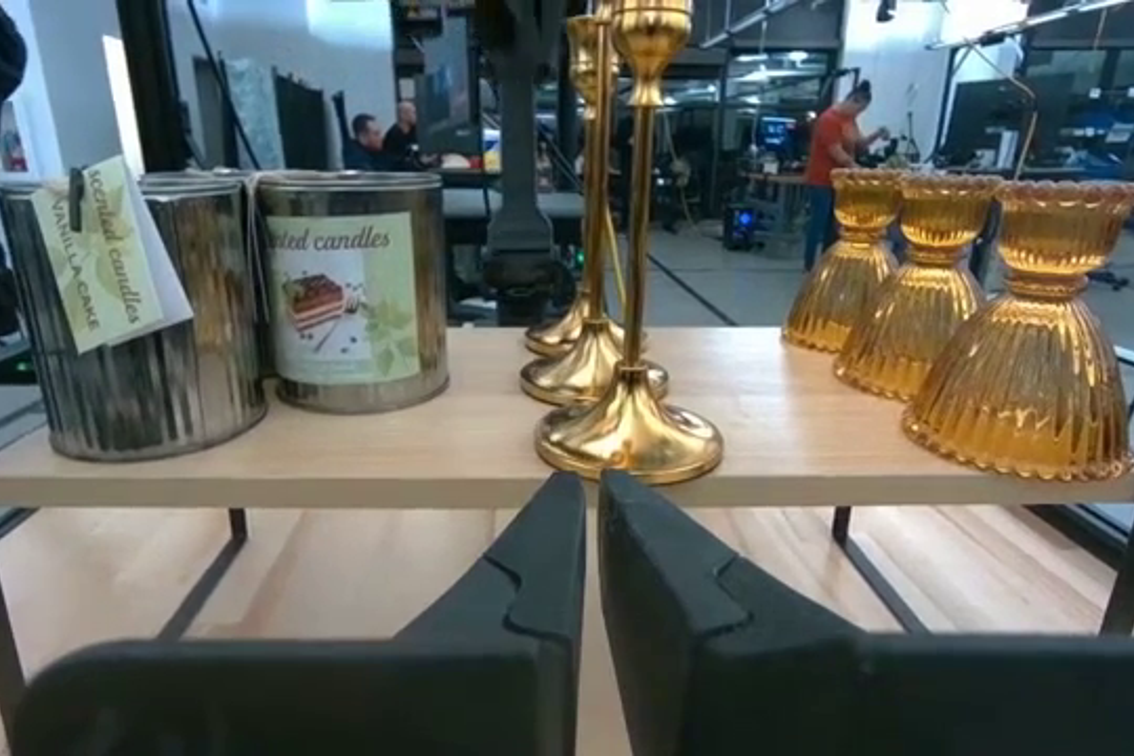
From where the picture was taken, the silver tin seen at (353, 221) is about 10 inches away.
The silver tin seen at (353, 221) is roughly 3 inches across.
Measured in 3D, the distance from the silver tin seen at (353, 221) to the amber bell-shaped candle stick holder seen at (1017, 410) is 10 inches.
